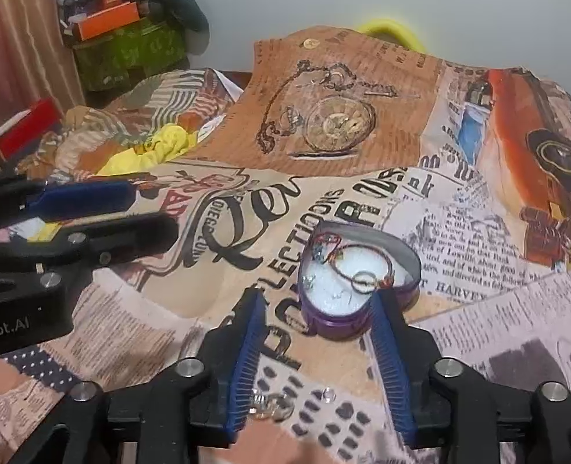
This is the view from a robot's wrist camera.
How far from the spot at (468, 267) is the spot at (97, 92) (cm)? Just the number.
186.1
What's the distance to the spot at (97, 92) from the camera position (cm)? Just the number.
157.3
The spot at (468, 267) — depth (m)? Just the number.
0.301
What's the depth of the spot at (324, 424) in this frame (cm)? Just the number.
21.6
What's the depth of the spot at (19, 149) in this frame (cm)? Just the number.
95.9
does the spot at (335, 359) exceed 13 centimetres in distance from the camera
Yes
